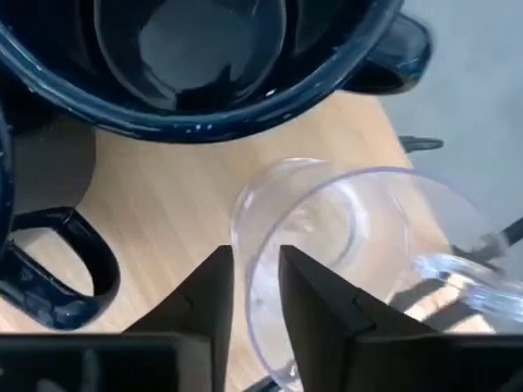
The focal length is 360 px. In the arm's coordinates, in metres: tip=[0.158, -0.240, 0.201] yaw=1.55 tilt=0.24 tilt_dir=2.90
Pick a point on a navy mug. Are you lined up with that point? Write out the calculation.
Navy mug: pixel (356, 47)
Going straight down, the gripper lands at: (243, 219)
Gap right in the image: about 0.016 m
Gap up in the image: about 0.054 m
Image right, in the arm's axes = (cos(yaw), sin(yaw)) = (cos(1.55), sin(1.55)) = (0.021, 1.000)
Image up, in the arm's axes = (-sin(yaw), cos(yaw)) = (-1.000, 0.021)
Move = gap right * image right + gap up * image up = 0.016 * (0.021, 1.000) + 0.054 * (-1.000, 0.021) = (-0.054, 0.017) m
New position = tip + move = (0.158, -0.240) + (-0.054, 0.017) = (0.104, -0.223) m
Distance to move = sqrt((-0.054)^2 + 0.017^2) = 0.057 m
Lined up (within 0.02 m)? 0.057 >= 0.02, so no
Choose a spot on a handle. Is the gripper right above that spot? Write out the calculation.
Handle: pixel (388, 75)
Going straight down, the gripper lands at: (243, 219)
Gap right in the image: about 0.035 m
Gap up in the image: about 0.054 m
Image right, in the arm's axes = (cos(yaw), sin(yaw)) = (cos(1.55), sin(1.55)) = (0.021, 1.000)
Image up, in the arm's axes = (-sin(yaw), cos(yaw)) = (-1.000, 0.021)
Move = gap right * image right + gap up * image up = 0.035 * (0.021, 1.000) + 0.054 * (-1.000, 0.021) = (-0.053, 0.036) m
New position = tip + move = (0.158, -0.240) + (-0.053, 0.036) = (0.105, -0.204) m
Distance to move = sqrt((-0.053)^2 + 0.036^2) = 0.064 m
Lined up (within 0.02 m)? 0.064 >= 0.02, so no
